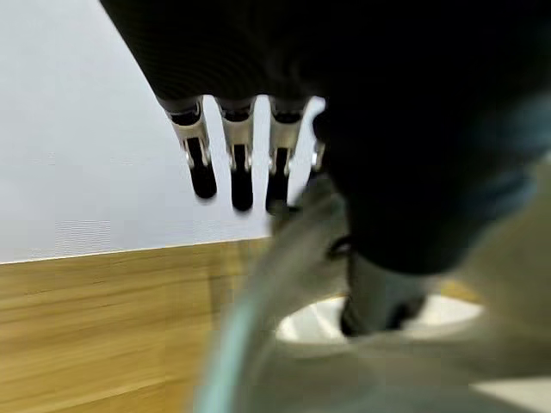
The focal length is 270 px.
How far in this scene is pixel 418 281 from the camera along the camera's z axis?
5.9cm

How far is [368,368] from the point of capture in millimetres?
84

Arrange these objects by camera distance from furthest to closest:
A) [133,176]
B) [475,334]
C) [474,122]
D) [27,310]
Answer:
[133,176], [475,334], [27,310], [474,122]

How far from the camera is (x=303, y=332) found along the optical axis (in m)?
0.105

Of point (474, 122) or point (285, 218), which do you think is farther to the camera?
point (285, 218)

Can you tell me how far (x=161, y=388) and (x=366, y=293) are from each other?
0.061m

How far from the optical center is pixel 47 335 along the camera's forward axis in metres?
0.070

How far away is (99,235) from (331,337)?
10.8 centimetres

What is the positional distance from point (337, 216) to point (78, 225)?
112 mm

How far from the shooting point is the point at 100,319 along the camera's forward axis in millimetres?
74

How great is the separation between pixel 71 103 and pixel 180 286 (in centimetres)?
11.7

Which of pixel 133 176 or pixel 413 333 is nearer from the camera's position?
pixel 413 333

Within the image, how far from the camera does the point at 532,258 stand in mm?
111

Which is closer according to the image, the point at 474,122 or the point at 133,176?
the point at 474,122

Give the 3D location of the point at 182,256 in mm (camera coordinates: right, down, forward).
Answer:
(-32, 11, 86)

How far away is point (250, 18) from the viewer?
4.1cm

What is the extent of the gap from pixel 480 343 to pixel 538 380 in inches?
0.78

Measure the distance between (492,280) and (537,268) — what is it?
2.2cm

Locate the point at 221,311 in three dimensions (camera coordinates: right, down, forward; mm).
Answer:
(-19, 28, 85)

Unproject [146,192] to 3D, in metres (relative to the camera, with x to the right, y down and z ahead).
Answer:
(-0.066, -0.015, 0.132)

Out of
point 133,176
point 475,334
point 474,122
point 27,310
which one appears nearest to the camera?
point 474,122

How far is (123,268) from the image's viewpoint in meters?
0.080

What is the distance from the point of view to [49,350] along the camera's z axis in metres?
0.069
